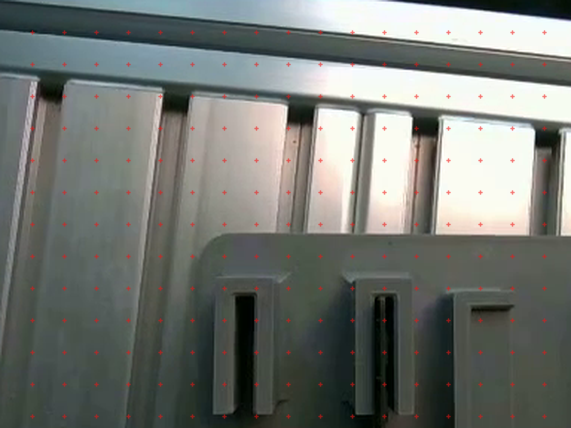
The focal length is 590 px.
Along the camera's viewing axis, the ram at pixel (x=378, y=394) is 14.5 centimeters out.
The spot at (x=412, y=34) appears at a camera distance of 18.9 centimeters.
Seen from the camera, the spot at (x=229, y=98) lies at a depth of 18.8 centimeters.
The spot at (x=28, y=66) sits 19.0 centimeters from the camera.
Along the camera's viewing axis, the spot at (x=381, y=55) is 18.9 centimeters out.
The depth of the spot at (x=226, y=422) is 16.9 centimeters.
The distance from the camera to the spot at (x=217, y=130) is 18.6 centimeters.
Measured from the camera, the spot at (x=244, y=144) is 18.6 centimeters away.
